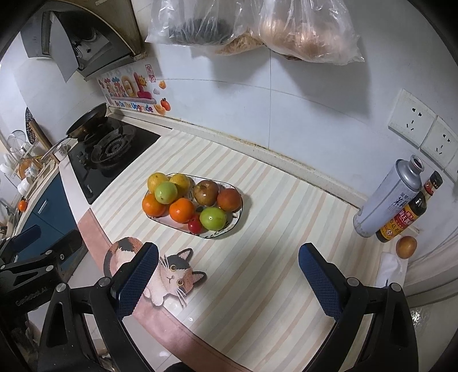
(1) Judging by the image, how wide do you think the green apple at (212, 217) is? (Unit: millimetres) Just the number.
Solution: 59
(2) Distance of the dark stove from the lens? (Unit: millimetres) Just the number.
Solution: 637
